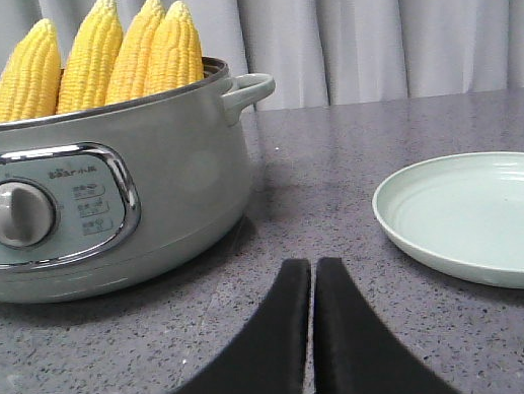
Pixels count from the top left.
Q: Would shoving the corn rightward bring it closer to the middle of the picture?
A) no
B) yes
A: B
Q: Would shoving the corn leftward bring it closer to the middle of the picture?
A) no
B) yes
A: A
